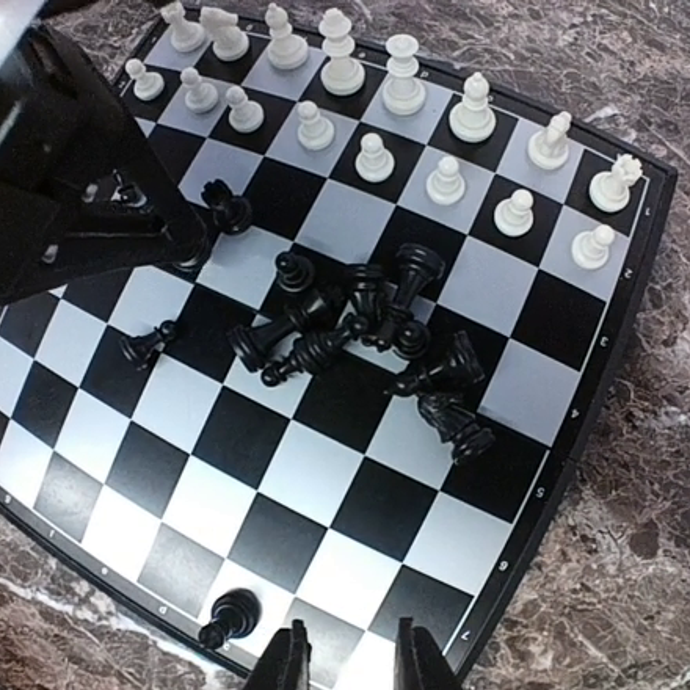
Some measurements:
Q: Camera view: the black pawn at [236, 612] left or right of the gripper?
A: left
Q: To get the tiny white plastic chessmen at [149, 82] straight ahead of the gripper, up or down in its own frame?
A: up
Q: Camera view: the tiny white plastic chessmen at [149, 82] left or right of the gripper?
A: left
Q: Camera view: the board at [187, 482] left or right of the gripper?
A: left
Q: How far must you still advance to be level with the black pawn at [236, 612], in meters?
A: 0.073 meters
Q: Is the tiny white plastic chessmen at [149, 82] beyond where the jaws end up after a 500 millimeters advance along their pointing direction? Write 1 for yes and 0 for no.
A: 0
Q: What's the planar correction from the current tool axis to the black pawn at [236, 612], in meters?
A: left 0.045 meters, then down 0.078 meters
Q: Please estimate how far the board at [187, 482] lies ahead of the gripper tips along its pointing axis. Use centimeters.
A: 10.9 centimeters
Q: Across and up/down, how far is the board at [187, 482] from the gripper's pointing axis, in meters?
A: left 0.067 meters, then down 0.042 meters
